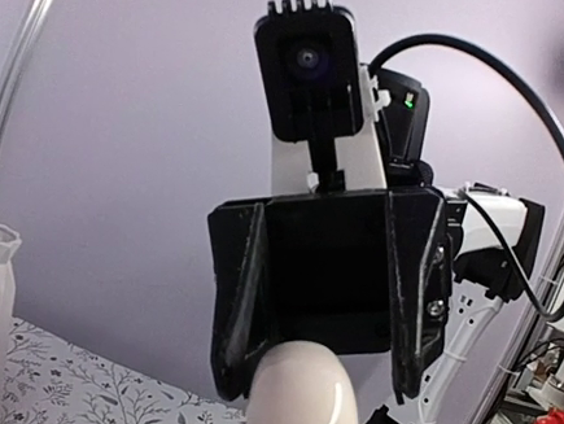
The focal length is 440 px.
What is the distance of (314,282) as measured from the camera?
0.183 meters

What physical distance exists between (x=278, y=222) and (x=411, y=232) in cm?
5.6

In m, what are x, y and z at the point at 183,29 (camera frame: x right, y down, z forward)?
(-0.164, -0.304, 0.681)

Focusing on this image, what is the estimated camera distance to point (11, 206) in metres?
0.710

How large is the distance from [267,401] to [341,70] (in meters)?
0.122

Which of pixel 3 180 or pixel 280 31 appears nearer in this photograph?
pixel 280 31

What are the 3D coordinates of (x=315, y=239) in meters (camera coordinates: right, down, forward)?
(0.013, 0.011, 0.176)

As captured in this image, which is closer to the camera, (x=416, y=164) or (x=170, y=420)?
(x=416, y=164)

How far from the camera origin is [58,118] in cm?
69.7

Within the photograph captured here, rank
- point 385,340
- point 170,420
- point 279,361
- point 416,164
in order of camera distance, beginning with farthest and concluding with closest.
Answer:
point 170,420 > point 416,164 > point 385,340 > point 279,361

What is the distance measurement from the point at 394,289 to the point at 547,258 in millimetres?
734

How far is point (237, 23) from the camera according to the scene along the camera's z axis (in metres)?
0.679

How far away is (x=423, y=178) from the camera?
0.272 meters

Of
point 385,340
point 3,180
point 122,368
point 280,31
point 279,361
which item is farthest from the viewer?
point 3,180

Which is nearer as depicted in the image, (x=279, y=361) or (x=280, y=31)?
(x=279, y=361)

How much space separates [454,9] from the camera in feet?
2.198

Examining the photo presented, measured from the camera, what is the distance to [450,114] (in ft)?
2.246

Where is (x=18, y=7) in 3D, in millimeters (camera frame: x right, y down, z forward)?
(-463, -365, 630)

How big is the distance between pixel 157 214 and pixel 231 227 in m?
0.576

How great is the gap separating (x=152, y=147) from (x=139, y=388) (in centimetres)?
38.5

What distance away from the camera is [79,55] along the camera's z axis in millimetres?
687

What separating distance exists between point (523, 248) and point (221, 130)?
0.475 m

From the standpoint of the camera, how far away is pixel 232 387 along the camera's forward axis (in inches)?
4.26
